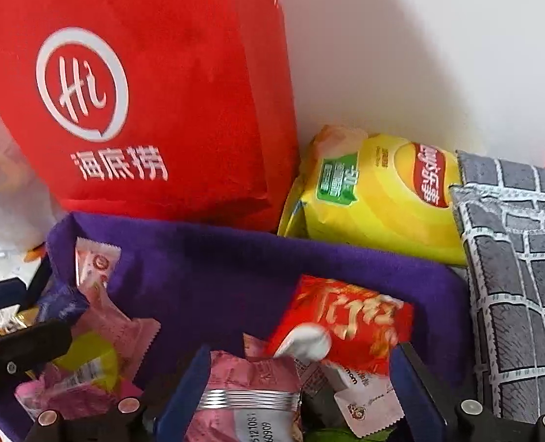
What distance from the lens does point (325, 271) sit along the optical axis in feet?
0.625

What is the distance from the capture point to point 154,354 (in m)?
0.187

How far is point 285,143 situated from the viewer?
218 mm

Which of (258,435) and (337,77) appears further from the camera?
(337,77)

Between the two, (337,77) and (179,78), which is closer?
(179,78)

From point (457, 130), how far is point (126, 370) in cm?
33.3

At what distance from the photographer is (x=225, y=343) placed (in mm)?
185

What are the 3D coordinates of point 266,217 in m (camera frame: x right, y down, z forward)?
(-0.004, -0.003, 0.208)

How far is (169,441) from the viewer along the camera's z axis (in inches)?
2.45

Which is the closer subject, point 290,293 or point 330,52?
point 290,293

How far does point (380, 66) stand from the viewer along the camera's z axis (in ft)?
0.721

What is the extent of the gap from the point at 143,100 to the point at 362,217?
15.6cm

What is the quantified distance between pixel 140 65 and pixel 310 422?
19.3 centimetres

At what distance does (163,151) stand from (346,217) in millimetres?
126

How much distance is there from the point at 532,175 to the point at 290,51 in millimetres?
225

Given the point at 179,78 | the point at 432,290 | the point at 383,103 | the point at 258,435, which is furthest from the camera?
the point at 383,103

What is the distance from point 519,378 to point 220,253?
20.4cm

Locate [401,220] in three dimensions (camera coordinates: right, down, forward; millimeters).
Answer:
(88, -2, 195)

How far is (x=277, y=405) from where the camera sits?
105 millimetres

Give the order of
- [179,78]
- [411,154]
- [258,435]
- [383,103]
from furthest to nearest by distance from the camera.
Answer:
[383,103] → [411,154] → [179,78] → [258,435]

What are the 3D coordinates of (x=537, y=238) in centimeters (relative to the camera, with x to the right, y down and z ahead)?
(19.7, 0.4, 16.1)

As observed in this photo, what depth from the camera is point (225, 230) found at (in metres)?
0.207

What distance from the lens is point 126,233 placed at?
0.233 m
